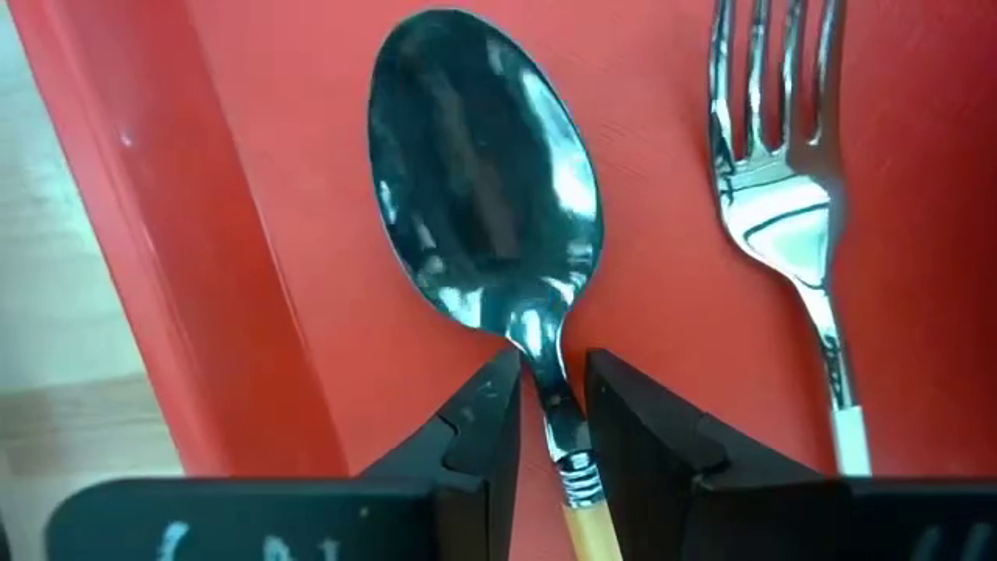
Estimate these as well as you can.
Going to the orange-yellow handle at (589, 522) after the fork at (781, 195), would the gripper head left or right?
left

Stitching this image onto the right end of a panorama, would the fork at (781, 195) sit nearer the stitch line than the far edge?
no

